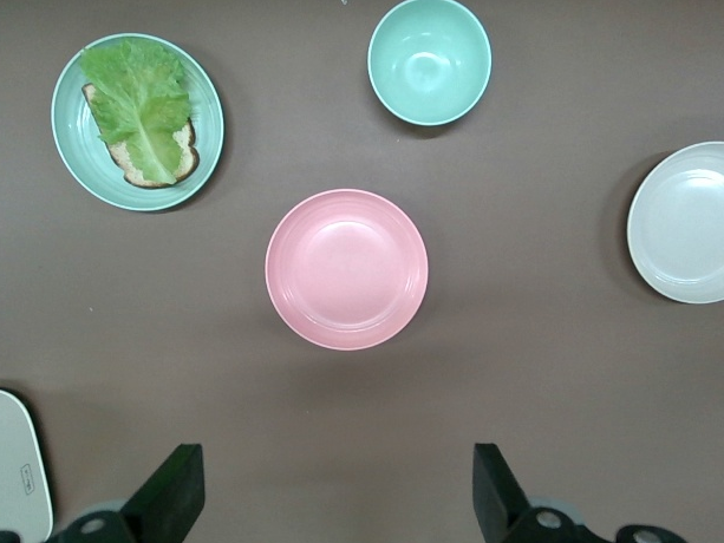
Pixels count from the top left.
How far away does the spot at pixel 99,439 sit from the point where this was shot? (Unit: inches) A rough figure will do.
Looks like 24 inches.

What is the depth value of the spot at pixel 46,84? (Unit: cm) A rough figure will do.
That's 56 centimetres.

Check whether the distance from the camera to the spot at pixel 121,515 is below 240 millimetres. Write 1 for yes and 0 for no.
1

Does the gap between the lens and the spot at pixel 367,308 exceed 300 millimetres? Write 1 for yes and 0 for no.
1

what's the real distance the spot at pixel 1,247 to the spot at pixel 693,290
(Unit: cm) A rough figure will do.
It's about 88 centimetres.

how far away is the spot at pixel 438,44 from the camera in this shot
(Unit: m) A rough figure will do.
Maybe 0.53 metres.

